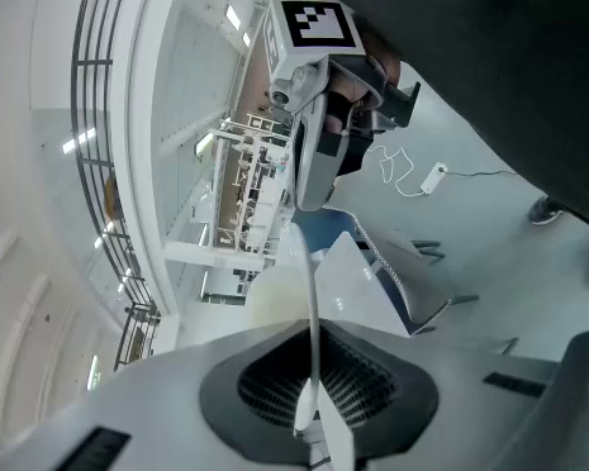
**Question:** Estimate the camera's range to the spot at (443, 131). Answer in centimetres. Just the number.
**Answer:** 97.4

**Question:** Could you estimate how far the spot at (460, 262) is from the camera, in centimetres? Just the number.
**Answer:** 82.2

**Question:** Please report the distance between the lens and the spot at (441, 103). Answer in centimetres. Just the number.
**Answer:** 97.8

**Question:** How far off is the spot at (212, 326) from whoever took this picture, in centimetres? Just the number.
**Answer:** 519.2

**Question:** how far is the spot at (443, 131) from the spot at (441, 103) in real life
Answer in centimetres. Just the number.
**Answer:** 25.6

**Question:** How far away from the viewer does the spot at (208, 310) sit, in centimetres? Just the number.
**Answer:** 548.3

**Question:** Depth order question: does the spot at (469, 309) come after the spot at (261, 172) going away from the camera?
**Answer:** nope

